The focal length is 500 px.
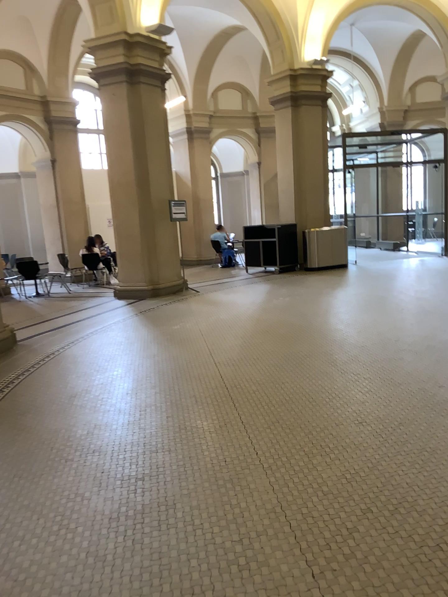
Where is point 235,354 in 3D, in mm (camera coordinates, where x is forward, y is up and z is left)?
(4984, -580, -108)

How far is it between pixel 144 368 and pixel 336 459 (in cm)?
241

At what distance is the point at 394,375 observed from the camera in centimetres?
413

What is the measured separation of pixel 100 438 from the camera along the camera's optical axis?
10.9 ft

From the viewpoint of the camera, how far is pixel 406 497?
240 cm

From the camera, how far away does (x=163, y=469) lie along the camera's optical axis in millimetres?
2840

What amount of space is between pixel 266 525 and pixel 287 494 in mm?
264

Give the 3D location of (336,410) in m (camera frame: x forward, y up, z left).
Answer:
(3.48, -0.80, -0.78)

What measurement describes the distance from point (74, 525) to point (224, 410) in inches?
58.0

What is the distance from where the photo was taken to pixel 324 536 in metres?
2.15

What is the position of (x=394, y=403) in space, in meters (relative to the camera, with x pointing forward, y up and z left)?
(3.54, -0.76, -1.21)

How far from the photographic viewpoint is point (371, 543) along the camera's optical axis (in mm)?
2094

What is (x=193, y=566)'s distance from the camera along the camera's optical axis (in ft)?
6.66

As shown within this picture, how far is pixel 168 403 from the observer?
384 cm

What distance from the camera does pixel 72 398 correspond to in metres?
4.10

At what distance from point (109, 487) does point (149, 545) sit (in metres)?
0.58
